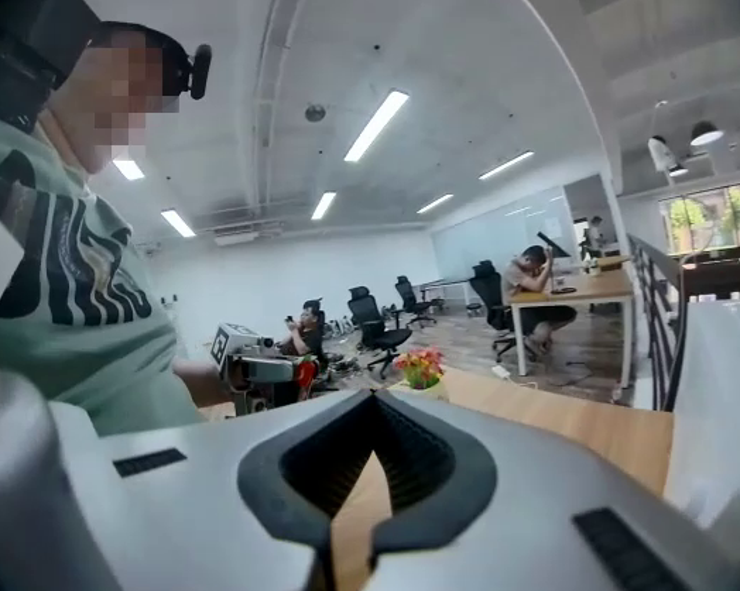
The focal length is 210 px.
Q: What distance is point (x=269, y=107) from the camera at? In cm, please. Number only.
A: 188.9
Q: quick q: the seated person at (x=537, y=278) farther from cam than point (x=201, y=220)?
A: Nope.
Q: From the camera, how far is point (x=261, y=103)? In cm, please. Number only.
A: 174.7
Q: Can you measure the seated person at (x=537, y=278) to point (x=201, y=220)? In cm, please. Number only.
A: 597.6
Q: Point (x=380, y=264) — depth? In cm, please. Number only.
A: 585.1
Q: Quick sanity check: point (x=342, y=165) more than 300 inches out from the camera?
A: Nope.
